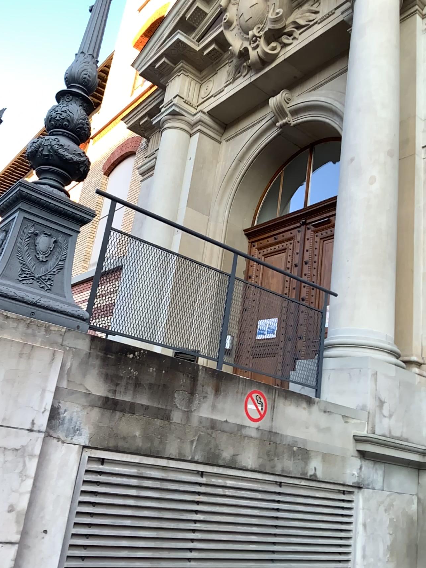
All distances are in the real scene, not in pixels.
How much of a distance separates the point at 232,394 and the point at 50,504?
126 centimetres

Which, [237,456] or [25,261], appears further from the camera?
[237,456]

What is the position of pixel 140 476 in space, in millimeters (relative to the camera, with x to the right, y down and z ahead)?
(-392, 1040, 2913)

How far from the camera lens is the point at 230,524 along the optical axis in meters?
3.24

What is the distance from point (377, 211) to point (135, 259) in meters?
2.55

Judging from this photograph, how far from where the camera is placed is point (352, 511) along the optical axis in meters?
3.92

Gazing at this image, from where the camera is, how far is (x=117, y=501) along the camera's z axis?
9.17ft

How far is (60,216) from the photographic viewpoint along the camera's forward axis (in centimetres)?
302

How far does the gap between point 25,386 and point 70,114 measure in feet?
5.57

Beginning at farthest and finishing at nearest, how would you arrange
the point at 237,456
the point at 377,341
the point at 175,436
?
the point at 377,341 > the point at 237,456 > the point at 175,436

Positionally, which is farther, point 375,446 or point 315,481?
point 375,446

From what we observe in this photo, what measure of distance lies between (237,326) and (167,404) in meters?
1.12

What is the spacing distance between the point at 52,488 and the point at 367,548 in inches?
100

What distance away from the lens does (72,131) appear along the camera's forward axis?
127 inches

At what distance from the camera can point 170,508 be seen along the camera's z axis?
3002 millimetres

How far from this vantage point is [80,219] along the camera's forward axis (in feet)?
10.2

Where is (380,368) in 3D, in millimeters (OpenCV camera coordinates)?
(1378, 701, 4393)

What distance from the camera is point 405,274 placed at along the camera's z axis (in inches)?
194

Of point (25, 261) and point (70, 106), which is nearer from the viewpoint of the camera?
point (25, 261)

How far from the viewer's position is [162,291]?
3.63 meters

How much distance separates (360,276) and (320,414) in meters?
1.54

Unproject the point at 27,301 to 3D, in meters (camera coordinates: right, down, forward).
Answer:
(-0.94, 0.09, 2.72)

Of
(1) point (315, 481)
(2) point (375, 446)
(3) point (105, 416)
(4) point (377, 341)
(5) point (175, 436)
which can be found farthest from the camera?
(4) point (377, 341)
